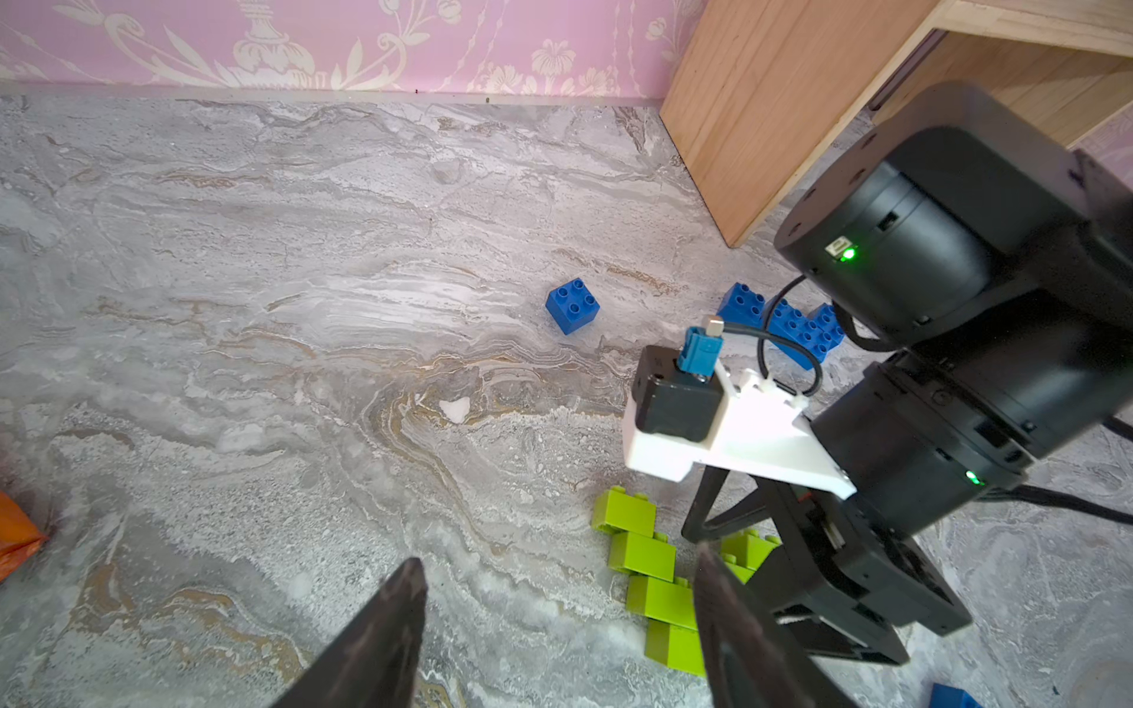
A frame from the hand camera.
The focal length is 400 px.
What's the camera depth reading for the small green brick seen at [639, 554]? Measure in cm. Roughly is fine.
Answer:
~24 cm
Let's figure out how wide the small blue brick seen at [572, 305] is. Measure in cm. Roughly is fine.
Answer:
~4 cm
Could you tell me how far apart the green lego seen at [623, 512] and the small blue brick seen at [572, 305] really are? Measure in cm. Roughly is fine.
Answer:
~15 cm
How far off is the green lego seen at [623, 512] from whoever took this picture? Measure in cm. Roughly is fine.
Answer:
~25 cm
